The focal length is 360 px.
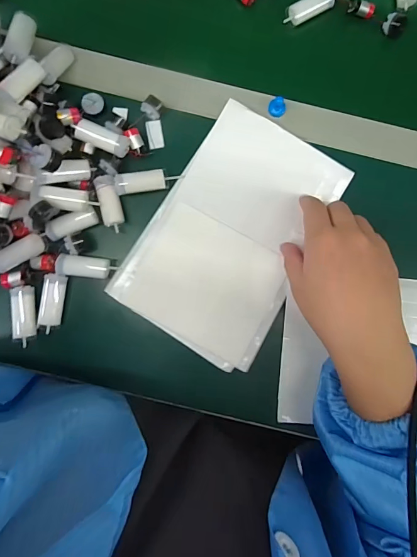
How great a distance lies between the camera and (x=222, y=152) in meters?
0.37

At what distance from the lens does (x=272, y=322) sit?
1.221ft

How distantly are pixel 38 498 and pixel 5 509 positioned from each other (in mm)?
16

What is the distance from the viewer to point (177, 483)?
26.9 centimetres

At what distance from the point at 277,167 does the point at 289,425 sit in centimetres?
26.0

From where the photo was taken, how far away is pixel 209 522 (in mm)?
249

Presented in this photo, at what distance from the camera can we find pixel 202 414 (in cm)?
37.7

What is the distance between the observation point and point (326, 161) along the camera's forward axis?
1.169 ft

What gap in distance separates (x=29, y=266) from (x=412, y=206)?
17.41 inches

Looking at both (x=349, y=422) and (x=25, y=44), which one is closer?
(x=349, y=422)

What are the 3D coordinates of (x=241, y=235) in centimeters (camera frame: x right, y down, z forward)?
(3.6, -4.7, 37.9)

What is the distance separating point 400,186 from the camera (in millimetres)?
444

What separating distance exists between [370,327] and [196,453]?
0.17m

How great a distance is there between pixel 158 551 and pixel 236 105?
0.36 metres

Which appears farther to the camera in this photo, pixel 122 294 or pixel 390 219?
pixel 390 219

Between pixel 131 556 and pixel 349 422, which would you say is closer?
pixel 131 556

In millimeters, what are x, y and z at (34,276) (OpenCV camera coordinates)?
(-171, -4, 377)

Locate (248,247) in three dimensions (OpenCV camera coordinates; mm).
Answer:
(43, -34, 379)

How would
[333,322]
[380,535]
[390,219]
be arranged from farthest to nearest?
[390,219] > [380,535] > [333,322]

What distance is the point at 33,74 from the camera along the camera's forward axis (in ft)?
1.06

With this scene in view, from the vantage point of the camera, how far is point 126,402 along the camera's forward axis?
1.158ft

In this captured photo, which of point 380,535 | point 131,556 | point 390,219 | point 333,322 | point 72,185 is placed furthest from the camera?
point 390,219

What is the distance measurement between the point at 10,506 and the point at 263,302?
250 millimetres
